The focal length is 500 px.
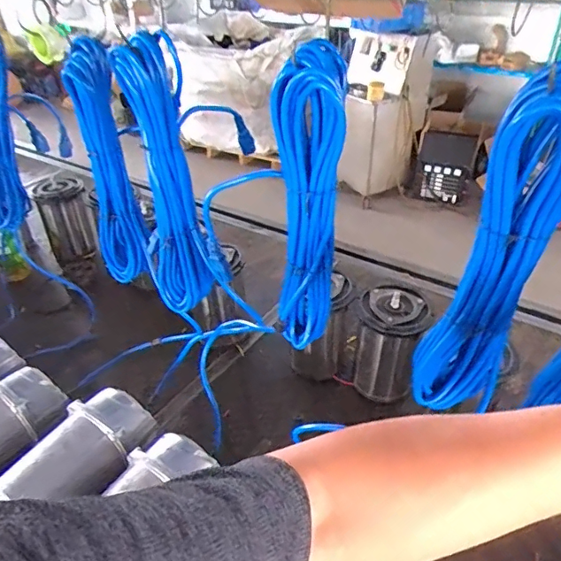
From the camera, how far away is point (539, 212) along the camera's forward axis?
406 mm

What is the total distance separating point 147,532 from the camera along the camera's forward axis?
0.254 metres

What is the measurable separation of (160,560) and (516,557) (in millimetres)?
694

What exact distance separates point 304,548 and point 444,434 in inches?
4.61

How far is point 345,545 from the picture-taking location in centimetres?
32.7

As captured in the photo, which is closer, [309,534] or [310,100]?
[309,534]

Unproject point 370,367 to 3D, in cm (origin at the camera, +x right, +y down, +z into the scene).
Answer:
(18.2, 17.7, 101.0)

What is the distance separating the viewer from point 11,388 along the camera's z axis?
0.879 m

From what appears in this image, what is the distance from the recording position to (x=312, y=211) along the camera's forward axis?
0.554 meters

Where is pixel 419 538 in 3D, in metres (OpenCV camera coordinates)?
(0.092, 0.170, 0.329)

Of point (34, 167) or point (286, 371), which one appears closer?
point (286, 371)

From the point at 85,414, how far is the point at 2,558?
25.55 inches

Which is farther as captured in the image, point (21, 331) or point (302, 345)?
point (21, 331)

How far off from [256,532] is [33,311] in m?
1.412

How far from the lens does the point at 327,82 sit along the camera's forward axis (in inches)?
18.43

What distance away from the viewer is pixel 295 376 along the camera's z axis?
3.488ft

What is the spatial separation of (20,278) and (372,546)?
52.95 inches

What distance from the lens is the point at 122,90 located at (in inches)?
24.30

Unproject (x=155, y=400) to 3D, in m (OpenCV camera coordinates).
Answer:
(-0.312, 0.299, 1.240)

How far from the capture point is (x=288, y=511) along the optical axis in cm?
30.7

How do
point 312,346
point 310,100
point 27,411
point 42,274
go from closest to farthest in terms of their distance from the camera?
1. point 310,100
2. point 27,411
3. point 312,346
4. point 42,274

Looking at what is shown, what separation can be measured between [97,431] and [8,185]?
0.581m

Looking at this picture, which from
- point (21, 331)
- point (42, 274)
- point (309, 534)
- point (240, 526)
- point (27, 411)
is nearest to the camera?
point (240, 526)
